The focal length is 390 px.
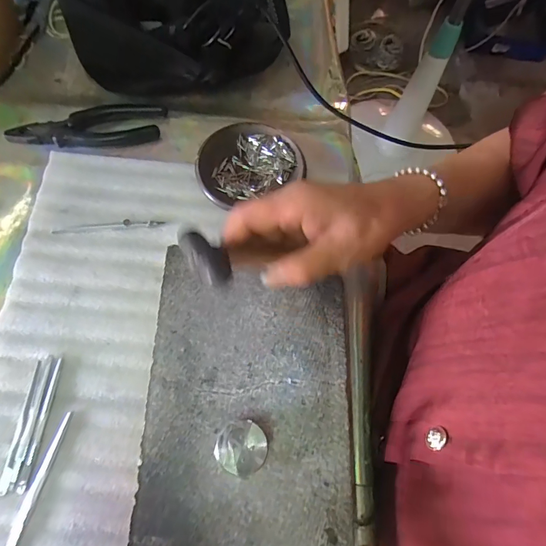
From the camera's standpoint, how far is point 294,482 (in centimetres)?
27.4

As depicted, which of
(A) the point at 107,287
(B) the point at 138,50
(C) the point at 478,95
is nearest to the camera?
(A) the point at 107,287

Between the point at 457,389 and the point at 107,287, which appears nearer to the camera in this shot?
the point at 457,389

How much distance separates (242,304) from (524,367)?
192 mm

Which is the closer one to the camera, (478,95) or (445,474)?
(445,474)

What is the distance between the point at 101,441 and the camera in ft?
1.052

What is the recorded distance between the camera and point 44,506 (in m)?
0.300

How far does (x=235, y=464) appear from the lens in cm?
25.6

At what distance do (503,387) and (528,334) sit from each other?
0.034 m

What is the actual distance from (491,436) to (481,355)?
0.141 ft

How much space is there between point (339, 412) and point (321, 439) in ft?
0.078

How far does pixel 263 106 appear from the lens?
1.562ft

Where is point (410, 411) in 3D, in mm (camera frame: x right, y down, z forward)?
(96, 97, 274)

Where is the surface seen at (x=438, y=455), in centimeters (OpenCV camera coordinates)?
(10.0, 11.0, 23.8)

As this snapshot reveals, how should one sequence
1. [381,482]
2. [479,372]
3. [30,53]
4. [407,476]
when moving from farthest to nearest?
[30,53] → [381,482] → [407,476] → [479,372]

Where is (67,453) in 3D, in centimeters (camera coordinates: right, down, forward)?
(-16.8, 14.7, 31.4)

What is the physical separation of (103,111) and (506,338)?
43.3 cm

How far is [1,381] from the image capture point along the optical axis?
32.9 cm

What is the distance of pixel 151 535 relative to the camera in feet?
0.839

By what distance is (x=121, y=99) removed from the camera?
1.495 ft

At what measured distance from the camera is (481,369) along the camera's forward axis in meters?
0.224

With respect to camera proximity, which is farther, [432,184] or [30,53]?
[30,53]

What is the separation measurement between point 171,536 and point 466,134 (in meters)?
1.302
